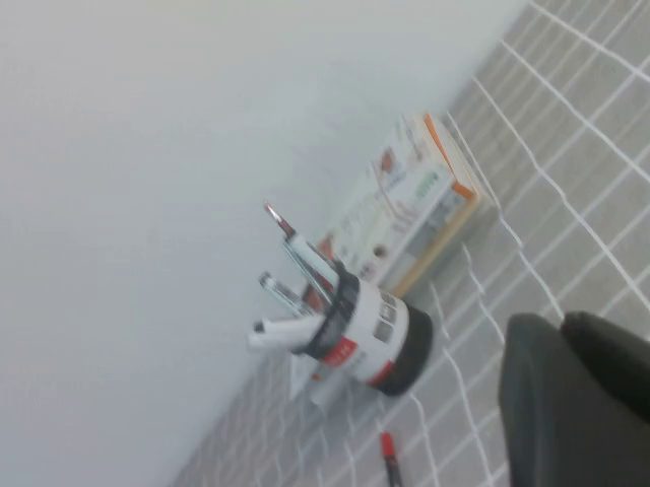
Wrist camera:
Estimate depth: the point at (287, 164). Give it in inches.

30.8

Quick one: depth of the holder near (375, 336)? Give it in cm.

49.4

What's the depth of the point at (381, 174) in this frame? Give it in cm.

64.8

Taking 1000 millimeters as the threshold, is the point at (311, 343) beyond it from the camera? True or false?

False

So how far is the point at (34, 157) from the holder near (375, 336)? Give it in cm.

51.2

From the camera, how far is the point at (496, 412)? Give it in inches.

15.7

